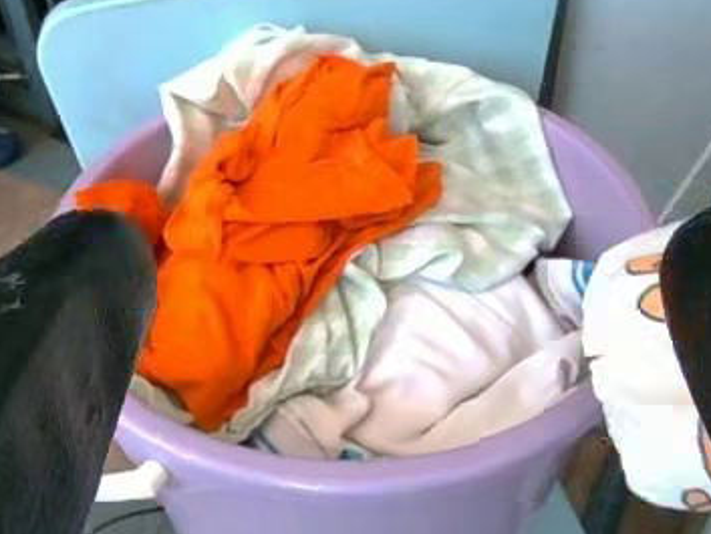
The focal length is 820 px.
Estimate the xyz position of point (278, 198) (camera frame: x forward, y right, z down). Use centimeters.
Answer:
(40.7, -3.8, -3.5)

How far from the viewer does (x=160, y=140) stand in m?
0.510

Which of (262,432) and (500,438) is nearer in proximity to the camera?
(500,438)

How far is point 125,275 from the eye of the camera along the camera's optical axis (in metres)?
0.095

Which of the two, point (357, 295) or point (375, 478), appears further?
point (357, 295)

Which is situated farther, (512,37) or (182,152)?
(512,37)

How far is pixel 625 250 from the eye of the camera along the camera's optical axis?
34.0cm

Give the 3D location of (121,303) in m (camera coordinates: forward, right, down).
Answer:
(0.094, -0.027, 0.004)

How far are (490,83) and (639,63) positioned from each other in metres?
0.554

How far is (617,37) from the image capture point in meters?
0.988

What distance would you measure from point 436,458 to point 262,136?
19.7 cm

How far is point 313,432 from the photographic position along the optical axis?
39.6 centimetres

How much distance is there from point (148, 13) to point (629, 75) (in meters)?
0.677

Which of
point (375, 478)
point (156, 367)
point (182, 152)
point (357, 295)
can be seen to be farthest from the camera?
point (182, 152)

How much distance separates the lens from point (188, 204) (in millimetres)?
407

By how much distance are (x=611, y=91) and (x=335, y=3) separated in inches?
22.85

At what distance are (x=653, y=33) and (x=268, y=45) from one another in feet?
2.047

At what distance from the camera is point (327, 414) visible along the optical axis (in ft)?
1.318

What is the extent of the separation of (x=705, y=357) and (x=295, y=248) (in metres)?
0.322

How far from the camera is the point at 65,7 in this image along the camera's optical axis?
539 millimetres

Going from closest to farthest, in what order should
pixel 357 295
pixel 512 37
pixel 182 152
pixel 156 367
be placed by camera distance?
pixel 156 367
pixel 357 295
pixel 182 152
pixel 512 37

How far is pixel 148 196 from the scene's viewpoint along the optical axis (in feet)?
1.553

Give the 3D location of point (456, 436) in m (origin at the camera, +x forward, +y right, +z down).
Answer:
(0.401, 0.049, 0.081)
